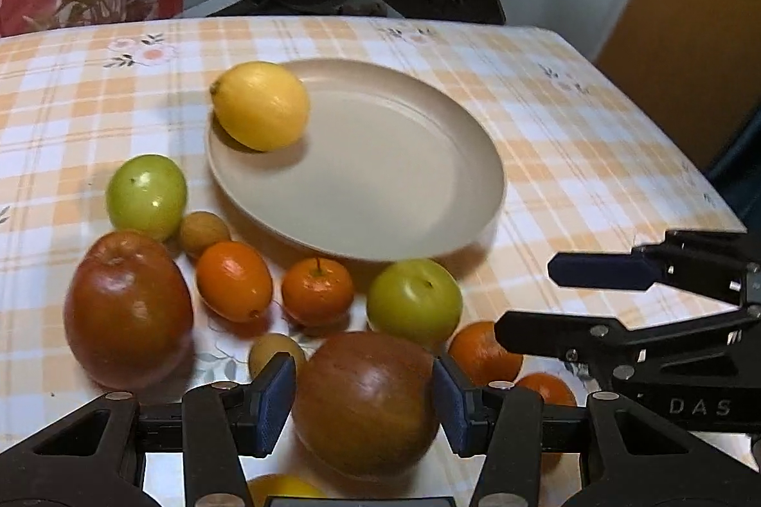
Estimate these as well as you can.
Input: I'm wondering whether the lemon at pixel x=261, y=104 is less wide than 10 centimeters. Reply YES or NO.
Output: YES.
Input: Estimate the distance that separates the beige plate at pixel x=390, y=173 and the lemon at pixel x=261, y=104. [centimetres]
Output: Approximately 9.8 centimeters.
Input: which of the dark red apple at pixel x=126, y=307 and the lemon at pixel x=261, y=104 does the camera see from farther away
Output: Probably the lemon.
